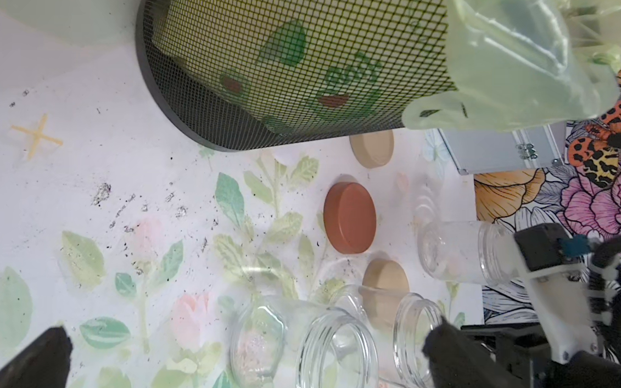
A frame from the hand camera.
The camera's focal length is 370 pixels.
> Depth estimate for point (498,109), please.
roughly 16.5 cm
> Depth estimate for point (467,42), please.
roughly 12.9 cm
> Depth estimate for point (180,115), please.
roughly 30.2 cm
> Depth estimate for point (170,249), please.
roughly 30.6 cm
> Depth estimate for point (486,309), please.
roughly 83.3 cm
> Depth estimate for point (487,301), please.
roughly 83.4 cm
